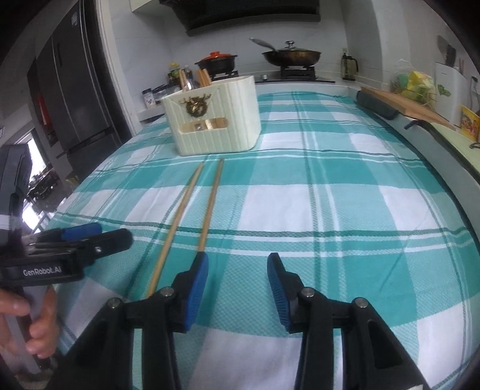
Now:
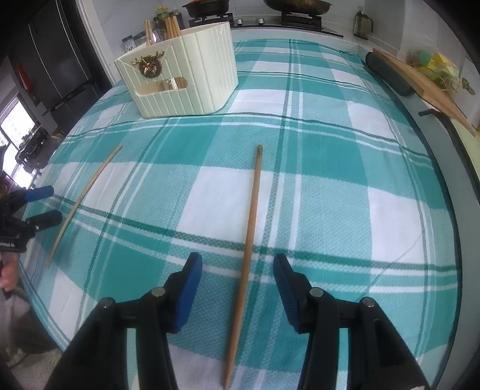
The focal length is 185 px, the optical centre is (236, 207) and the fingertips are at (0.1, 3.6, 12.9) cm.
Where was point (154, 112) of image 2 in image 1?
[194, 150]
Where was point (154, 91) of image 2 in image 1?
[196, 130]
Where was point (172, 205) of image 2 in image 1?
[229, 212]
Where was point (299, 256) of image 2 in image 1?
[344, 234]
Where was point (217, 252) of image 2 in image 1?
[279, 240]
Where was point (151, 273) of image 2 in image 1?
[215, 266]
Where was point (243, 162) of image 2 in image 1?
[282, 180]
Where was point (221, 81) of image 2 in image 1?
[252, 124]
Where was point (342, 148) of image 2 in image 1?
[353, 165]
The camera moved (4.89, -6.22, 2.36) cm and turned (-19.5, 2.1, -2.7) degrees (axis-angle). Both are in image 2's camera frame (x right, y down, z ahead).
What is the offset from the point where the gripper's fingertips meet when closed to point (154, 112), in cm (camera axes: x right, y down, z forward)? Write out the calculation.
Same point in image 1: (194, 150)
Lens distortion: too large to triangulate
Depth ≈ 24.9 cm
Right of the camera ≈ -13.2 cm
Down from the camera ≈ -15.3 cm
From the fingertips = (right, down, depth) − fingertips = (-13.2, -15.3, 24.9) − (0.1, 3.6, 12.9) = (-13.3, -18.9, 12.0) cm
Between the fingers? no
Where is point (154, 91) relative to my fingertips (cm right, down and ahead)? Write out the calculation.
Same point in image 1: (196, 130)
Lens distortion: too large to triangulate
Depth ≈ 21.1 cm
Right of the camera ≈ -12.0 cm
Down from the camera ≈ -16.9 cm
From the fingertips = (right, down, depth) − fingertips = (-12.0, -16.9, 21.1) − (0.1, 3.6, 12.9) = (-12.1, -20.5, 8.2) cm
Between the fingers? no
